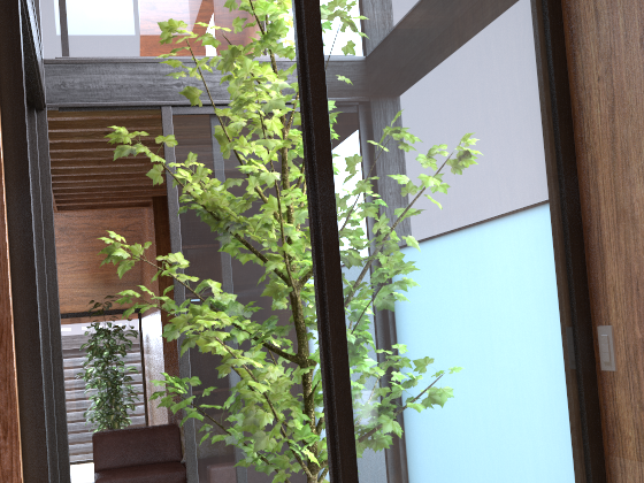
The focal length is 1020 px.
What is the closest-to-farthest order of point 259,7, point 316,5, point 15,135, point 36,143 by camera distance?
1. point 15,135
2. point 316,5
3. point 259,7
4. point 36,143

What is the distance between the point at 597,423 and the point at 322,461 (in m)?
1.23

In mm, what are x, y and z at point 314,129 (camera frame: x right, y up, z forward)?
(-19, 301, 2752)

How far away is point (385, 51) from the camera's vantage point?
9.31 ft

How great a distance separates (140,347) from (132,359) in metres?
0.15

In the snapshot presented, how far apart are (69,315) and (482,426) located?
8.51 meters

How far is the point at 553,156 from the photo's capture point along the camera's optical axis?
2918mm

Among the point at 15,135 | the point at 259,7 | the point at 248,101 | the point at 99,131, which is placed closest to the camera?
the point at 15,135

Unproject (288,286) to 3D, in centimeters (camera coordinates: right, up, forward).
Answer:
(-12, -17, 381)

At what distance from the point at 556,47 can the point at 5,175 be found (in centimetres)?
156

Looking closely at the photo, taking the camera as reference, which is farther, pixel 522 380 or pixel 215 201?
pixel 215 201

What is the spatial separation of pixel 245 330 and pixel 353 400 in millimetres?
1238

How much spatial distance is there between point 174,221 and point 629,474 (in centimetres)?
262

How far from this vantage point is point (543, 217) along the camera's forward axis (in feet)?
9.49

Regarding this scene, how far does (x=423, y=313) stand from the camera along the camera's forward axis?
2786 mm

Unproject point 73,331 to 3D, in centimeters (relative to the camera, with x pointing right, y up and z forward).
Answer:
(-257, -94, 1074)

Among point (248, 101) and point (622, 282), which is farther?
point (248, 101)

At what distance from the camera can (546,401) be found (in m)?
2.84

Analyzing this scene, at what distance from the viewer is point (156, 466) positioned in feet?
23.7

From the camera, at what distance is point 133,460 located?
7399 mm

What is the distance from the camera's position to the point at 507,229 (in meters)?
2.86

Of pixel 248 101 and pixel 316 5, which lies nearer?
pixel 316 5

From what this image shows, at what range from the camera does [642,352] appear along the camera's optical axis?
2614 mm
